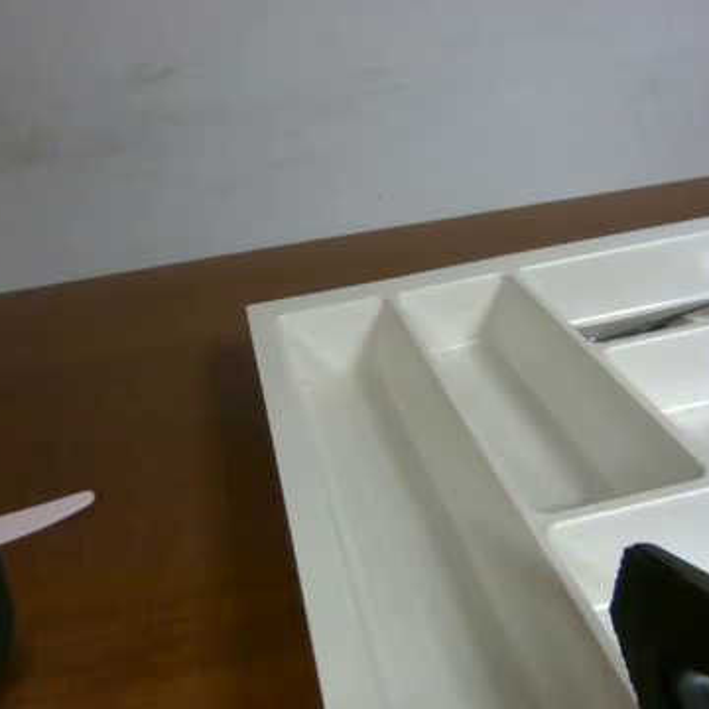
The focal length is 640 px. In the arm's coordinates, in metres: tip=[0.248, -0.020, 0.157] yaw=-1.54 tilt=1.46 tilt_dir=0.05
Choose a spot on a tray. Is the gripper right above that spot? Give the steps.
Tray: pixel (487, 392)
Going straight down, the gripper lands: below the picture
Offset right in the picture ≈ 0.086 m
Offset up in the picture ≈ 0.259 m
Picture right, in the arm's axes = (cos(yaw), sin(yaw)) = (cos(-1.54), sin(-1.54)) = (0.031, -1.000)
Picture up, in the arm's axes = (-sin(yaw), cos(yaw)) = (1.000, 0.031)
Move = offset right × picture right + offset up × picture up = 0.086 × (0.031, -1.000) + 0.259 × (1.000, 0.031) = (0.262, -0.078) m
Target = tip + move = (0.248, -0.020) + (0.262, -0.078) = (0.510, -0.098) m
Length of the move = √(0.262² + (-0.078)²) = 0.273 m
Lined up (within 0.02 m)? 0.273 ≥ 0.02, so no
